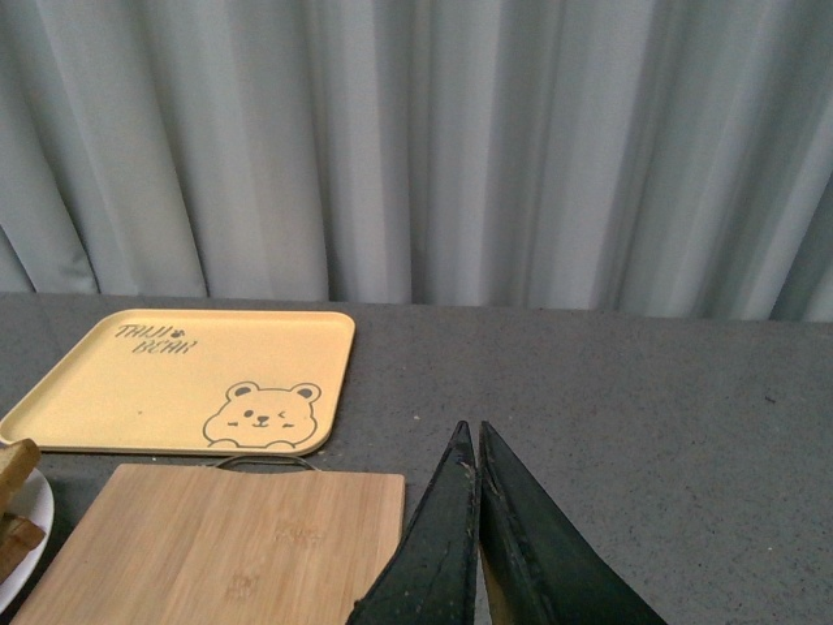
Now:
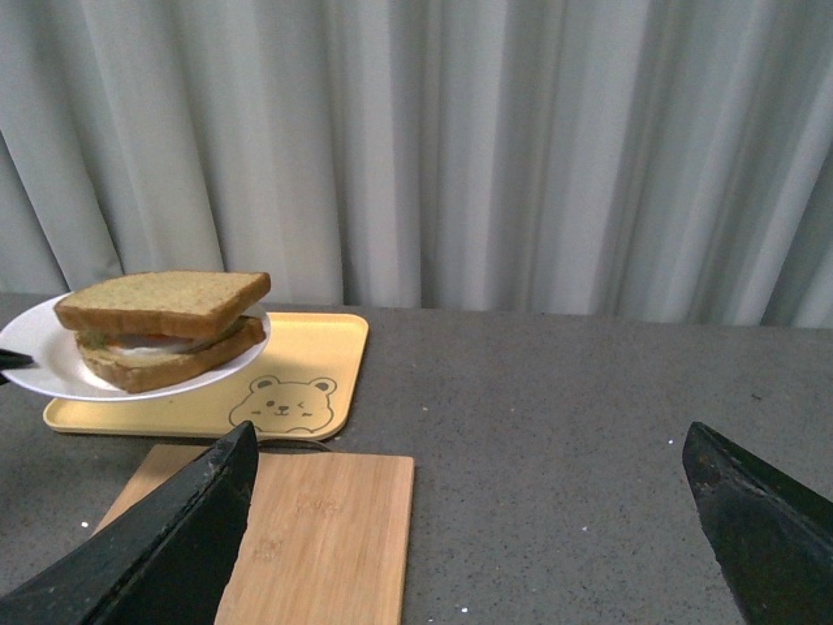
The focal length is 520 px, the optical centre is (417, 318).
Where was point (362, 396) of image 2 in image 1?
[348, 404]
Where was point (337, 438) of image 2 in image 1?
[321, 452]
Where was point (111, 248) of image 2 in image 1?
[77, 243]
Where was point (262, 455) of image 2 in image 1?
[237, 475]
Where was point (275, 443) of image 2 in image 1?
[253, 460]
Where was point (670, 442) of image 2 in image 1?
[681, 452]
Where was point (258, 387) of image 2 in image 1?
[235, 395]
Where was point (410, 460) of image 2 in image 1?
[400, 478]
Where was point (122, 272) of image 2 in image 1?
[90, 267]
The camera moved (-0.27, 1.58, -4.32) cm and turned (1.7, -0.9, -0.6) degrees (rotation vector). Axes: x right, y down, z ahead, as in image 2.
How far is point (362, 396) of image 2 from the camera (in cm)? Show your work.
Same point in image 1: (348, 404)
Lens distortion: small
Corrected for the turn = (348, 404) rotated by (-1.7, 0.9, 0.6) degrees = (355, 419)
Shift in y = 419 - 396 = 23 px
Pixels from centre = 419 - 318 = 101 px
Depth = (focal length * move down - pixels from centre * move ahead) / shift = (520 * 1.58 - 101 * (-4.32)) / 23 = (821.6 - (-436.32)) / 23 = 1257.92 / 23 = 54.7 cm
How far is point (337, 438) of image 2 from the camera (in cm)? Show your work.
Same point in image 1: (321, 452)
Lens distortion: small
Corrected for the turn = (321, 452) rotated by (-1.7, 0.9, 0.6) degrees = (327, 467)
Shift in y = 467 - 438 = 29 px
Pixels from centre = 467 - 318 = 149 px
Depth = (focal length * move down - pixels from centre * move ahead) / shift = (520 * 1.58 - 149 * (-4.32)) / 29 = (821.6 - (-643.68)) / 29 = 1465.28 / 29 = 50.5 cm
